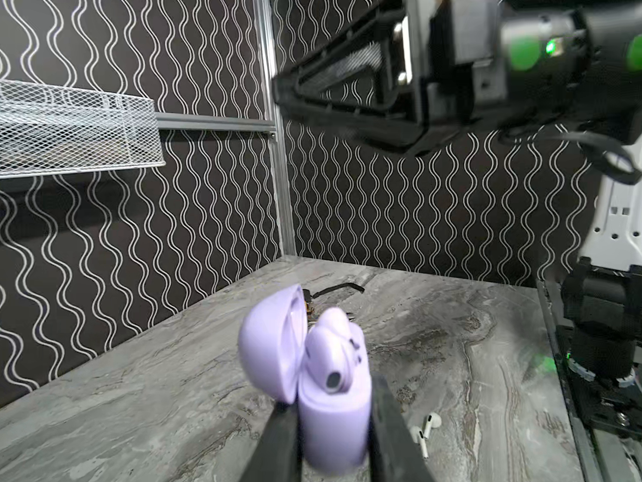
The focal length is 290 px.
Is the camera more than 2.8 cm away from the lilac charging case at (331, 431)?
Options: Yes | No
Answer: Yes
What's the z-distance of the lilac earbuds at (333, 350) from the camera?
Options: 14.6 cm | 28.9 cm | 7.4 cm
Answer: 7.4 cm
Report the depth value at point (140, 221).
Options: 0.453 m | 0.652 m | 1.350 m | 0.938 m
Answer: 0.652 m
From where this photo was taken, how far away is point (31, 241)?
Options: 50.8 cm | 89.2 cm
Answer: 50.8 cm
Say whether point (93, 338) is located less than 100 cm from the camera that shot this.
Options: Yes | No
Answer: Yes
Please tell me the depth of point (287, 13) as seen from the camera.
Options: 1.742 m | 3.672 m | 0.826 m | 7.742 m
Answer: 0.826 m
